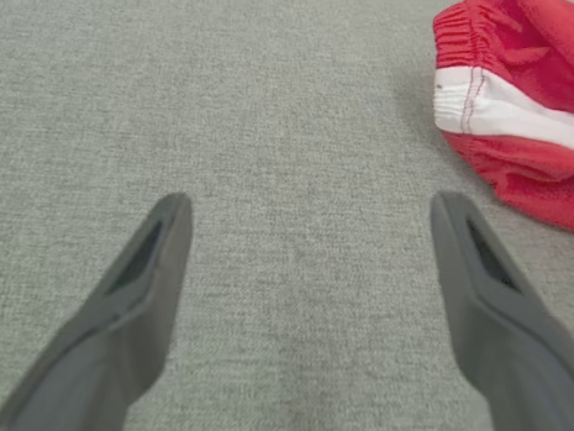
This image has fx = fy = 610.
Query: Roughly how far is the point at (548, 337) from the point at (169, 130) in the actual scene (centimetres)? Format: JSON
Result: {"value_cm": 16.5}
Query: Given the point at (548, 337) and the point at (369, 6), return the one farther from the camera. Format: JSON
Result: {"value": "point at (369, 6)"}
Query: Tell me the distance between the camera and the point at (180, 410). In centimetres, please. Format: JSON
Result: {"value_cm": 15.3}
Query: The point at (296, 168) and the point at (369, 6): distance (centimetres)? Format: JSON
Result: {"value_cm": 15.4}
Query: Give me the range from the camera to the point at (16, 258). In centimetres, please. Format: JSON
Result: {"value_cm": 17.1}
